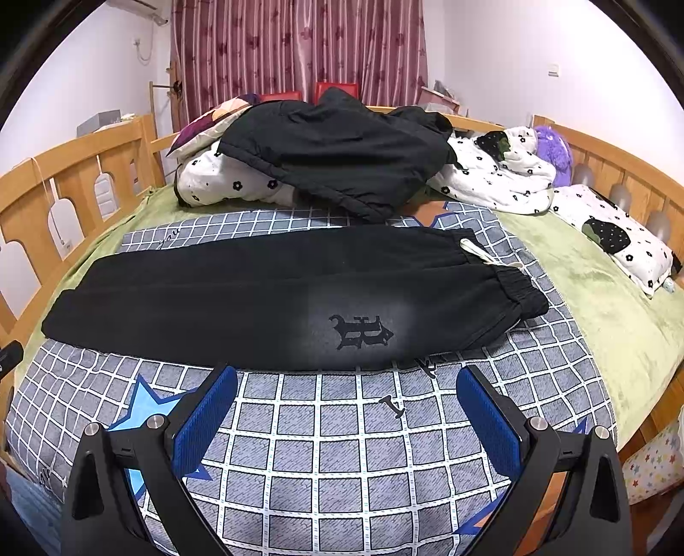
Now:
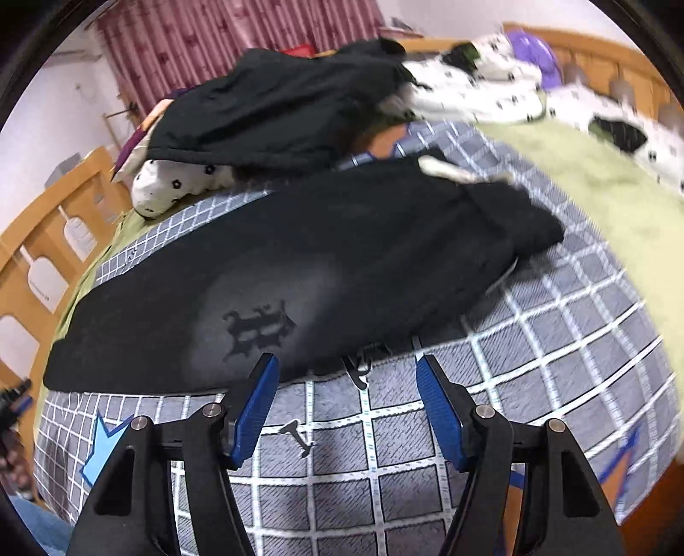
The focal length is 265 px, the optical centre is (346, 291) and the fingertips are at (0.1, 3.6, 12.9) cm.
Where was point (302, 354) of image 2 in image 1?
[403, 353]
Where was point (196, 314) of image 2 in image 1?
[301, 310]
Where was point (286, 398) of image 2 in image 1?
[380, 381]
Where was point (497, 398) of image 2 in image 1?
[505, 391]
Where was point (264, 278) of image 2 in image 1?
[357, 296]
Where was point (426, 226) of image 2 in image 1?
[468, 289]
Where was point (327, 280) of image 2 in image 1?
[406, 308]
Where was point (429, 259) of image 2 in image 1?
[471, 310]
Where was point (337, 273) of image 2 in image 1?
[413, 305]
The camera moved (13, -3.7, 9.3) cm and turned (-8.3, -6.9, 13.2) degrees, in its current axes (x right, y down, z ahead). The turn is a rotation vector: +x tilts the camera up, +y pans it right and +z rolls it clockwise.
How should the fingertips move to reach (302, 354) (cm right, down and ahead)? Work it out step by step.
Match in image 1: (403, 353)
Lens distortion: small
With the camera's turn undone = (403, 353) rotated by (8.3, 6.9, -13.2) degrees = (444, 297)
Parallax in x = 444 - 302 = 142 px
Pixels from centre = 444 - 346 = 98 px
Depth = (focal length * move right - pixels from centre * move ahead) / parallax = (265 * 13 - 98 * 9.3) / 142 = (3445 - 911.4) / 142 = 2533.6 / 142 = 17.8 cm
Right of the camera ~ -3.1 cm
Down from the camera ~ 4.4 cm
From the fingertips = (right, down, depth) - fingertips = (-3.1, 4.4, 17.8) - (0.1, 3.6, 12.9) = (-3.2, 0.8, 4.9) cm
Would closing now pinch that exact spot? no
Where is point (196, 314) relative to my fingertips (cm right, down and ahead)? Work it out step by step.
Match in image 1: (301, 310)
Lens distortion: too large to triangulate
Estimated depth ~ 23.7 cm
Right of the camera ~ -15.3 cm
Down from the camera ~ 2.3 cm
From the fingertips = (right, down, depth) - fingertips = (-15.3, 2.3, 23.7) - (0.1, 3.6, 12.9) = (-15.4, -1.3, 10.8) cm
Would closing now pinch that exact spot? no
